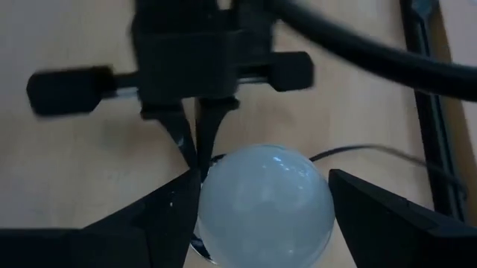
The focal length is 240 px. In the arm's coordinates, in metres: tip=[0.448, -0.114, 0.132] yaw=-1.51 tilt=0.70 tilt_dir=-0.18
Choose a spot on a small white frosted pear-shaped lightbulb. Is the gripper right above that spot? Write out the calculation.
Small white frosted pear-shaped lightbulb: pixel (265, 201)
Spot straight below the gripper: (265, 176)
Gap right in the image ≈ -0.004 m
Gap up in the image ≈ -0.012 m
Image right, in the arm's axes = (cos(yaw), sin(yaw)) = (cos(-1.51), sin(-1.51)) = (0.061, -0.998)
Image up, in the arm's axes = (-sin(yaw), cos(yaw)) = (0.998, 0.061)
Move = gap right · image right + gap up · image up = -0.004 · (0.061, -0.998) + (-0.012) · (0.998, 0.061) = (-0.012, 0.003) m
Target = tip + move = (0.448, -0.114) + (-0.012, 0.003) = (0.436, -0.111) m
Length of the move = √((-0.012)² + 0.003²) = 0.012 m
Lined up (within 0.02 m)? 0.012 < 0.02, so yes
